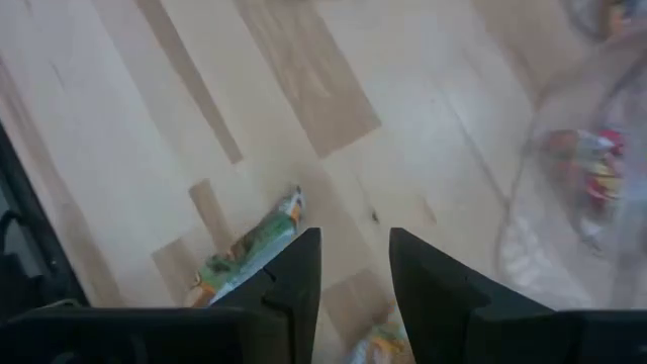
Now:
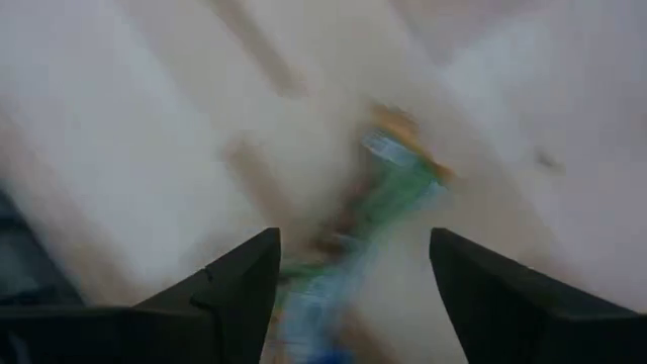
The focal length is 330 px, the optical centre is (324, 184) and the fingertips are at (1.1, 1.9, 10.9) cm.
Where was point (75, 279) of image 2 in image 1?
[77, 269]
